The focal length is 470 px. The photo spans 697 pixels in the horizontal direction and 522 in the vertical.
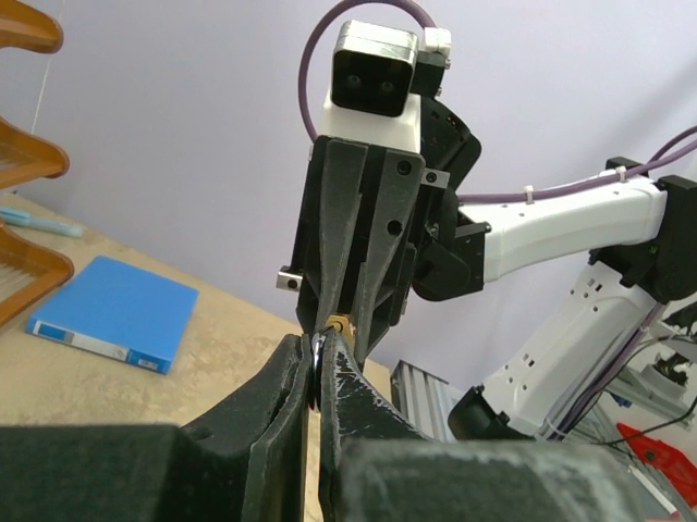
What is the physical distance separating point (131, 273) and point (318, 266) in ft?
1.790

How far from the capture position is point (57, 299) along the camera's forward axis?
55.9cm

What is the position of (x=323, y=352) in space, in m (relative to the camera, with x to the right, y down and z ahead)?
(-0.006, 0.024, 0.120)

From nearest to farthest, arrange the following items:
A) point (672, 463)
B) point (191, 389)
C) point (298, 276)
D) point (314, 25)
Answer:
point (298, 276) < point (191, 389) < point (314, 25) < point (672, 463)

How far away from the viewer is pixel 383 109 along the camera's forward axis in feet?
0.829

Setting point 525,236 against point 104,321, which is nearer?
point 525,236

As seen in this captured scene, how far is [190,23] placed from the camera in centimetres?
69.5

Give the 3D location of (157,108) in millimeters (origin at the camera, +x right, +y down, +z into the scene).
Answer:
(-302, -242, 735)

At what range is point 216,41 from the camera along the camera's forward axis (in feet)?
2.300

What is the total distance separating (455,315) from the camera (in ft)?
2.713

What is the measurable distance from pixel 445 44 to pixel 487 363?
704 millimetres

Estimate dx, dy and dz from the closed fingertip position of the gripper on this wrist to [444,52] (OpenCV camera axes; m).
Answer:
(0.062, -0.138, 0.105)

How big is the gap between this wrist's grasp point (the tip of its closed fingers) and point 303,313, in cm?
11.4

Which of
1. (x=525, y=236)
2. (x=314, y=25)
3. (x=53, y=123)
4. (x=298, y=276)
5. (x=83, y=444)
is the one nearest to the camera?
(x=83, y=444)

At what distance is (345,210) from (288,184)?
1.768 feet

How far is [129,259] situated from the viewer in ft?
2.474

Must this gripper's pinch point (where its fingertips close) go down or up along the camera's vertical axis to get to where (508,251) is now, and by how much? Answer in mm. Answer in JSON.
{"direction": "up", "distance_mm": 34}

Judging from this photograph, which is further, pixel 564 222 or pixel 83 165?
pixel 83 165

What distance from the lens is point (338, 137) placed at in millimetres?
251

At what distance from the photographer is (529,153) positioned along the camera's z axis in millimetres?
742

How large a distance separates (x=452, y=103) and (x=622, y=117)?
10.28 inches

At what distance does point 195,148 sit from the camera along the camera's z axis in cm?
75.1

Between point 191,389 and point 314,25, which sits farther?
point 314,25

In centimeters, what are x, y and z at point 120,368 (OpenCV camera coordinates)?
(-26.1, 12.3, 52.8)

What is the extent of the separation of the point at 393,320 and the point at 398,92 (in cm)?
12.6

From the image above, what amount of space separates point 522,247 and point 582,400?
22.29 inches

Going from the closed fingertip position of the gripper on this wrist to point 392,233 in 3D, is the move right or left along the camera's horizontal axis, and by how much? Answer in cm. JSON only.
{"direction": "right", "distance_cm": 3.3}
